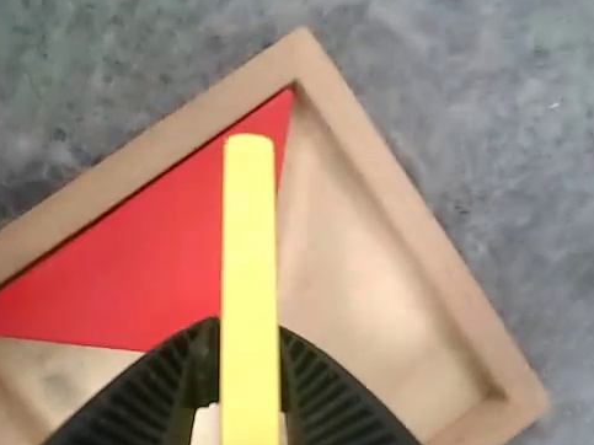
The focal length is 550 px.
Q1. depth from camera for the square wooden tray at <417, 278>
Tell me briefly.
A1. Looks like 15.0 cm.

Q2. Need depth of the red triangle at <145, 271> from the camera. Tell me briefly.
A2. Somewhere near 13.0 cm.

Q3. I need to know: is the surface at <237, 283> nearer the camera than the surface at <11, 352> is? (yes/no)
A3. yes

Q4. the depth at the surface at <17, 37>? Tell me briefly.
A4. Estimated at 13.4 cm.

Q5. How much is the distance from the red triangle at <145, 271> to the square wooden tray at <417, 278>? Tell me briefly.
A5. About 7.1 cm.

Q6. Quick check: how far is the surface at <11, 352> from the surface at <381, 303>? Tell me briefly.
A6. 9.4 cm or so.

